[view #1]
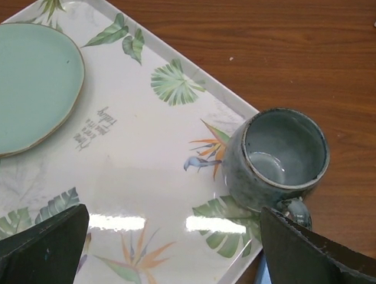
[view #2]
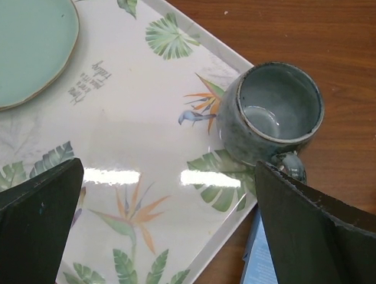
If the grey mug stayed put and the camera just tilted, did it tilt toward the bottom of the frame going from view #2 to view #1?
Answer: no
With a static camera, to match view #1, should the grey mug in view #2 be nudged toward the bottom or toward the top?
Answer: toward the bottom
